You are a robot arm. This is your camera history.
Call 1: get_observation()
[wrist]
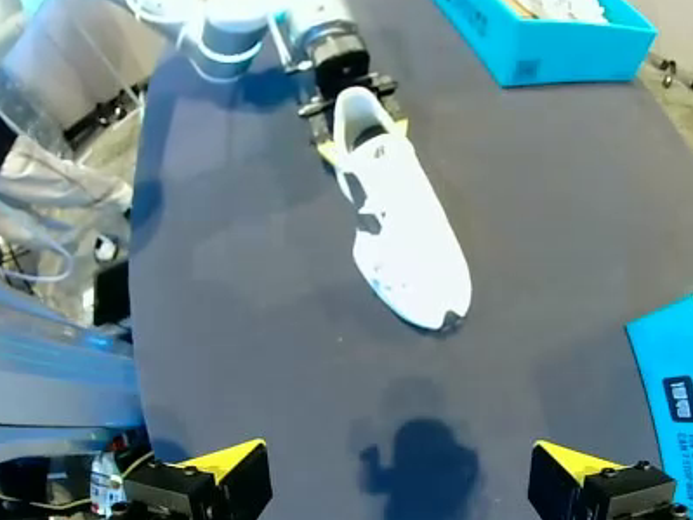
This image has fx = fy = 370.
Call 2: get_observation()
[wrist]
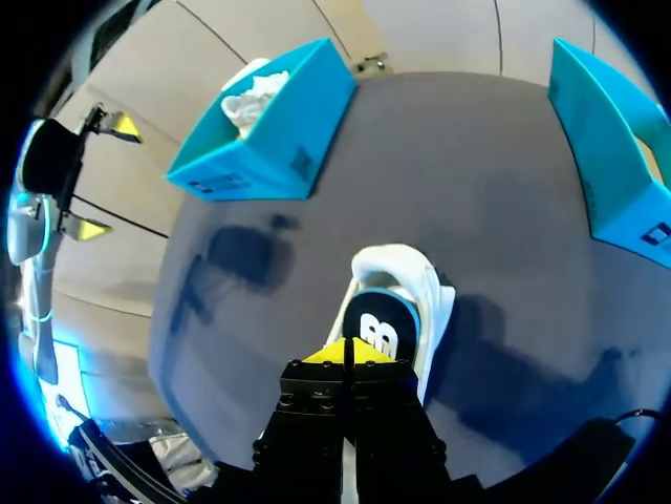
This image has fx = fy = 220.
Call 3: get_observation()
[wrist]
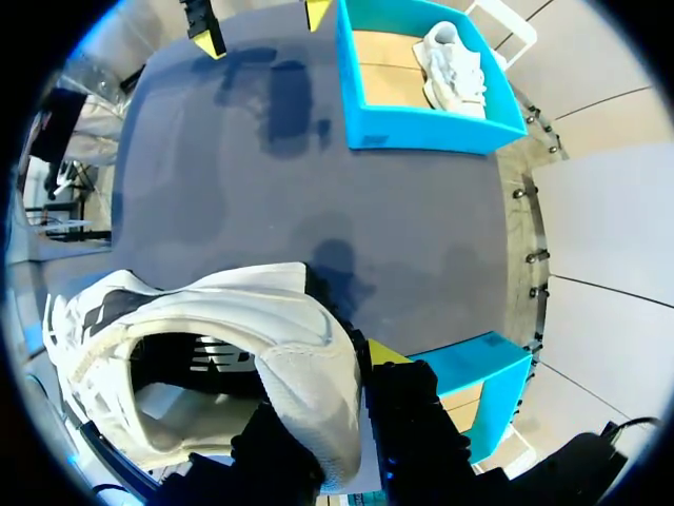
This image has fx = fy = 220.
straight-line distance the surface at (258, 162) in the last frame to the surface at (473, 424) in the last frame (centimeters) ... 87.4
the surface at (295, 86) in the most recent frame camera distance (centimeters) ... 33.6
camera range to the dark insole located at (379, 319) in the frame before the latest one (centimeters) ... 14.0
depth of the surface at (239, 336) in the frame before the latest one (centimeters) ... 31.2
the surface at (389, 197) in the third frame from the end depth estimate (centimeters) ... 37.2
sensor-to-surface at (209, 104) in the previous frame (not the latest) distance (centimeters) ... 108.2
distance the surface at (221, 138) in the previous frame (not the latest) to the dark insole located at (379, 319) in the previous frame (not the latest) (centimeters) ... 61.7
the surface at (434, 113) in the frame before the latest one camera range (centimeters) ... 27.8
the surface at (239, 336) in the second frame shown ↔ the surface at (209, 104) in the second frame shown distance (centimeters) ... 171.3
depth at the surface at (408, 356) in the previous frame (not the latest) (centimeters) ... 13.0
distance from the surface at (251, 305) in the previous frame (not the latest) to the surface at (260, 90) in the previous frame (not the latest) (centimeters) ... 42.7
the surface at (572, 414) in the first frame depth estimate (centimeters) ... 33.0
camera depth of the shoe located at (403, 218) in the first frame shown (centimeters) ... 36.5
